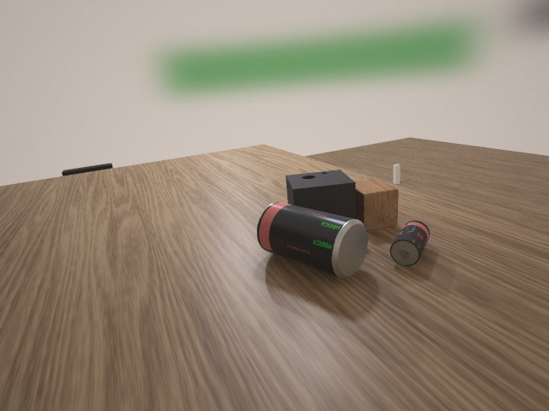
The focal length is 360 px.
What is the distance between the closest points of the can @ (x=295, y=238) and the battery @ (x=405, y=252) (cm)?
3 centimeters.

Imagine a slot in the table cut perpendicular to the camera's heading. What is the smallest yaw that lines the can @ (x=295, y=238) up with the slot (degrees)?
44°.

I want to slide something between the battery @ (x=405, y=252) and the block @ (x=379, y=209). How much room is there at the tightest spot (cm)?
5 centimeters.

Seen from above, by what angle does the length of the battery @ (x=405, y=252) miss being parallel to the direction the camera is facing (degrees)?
33°.

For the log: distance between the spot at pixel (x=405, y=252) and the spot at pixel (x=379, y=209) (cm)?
11 centimeters.

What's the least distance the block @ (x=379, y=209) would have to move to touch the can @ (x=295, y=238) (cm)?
8 centimeters.

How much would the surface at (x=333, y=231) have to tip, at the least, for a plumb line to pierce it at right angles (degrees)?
37°.

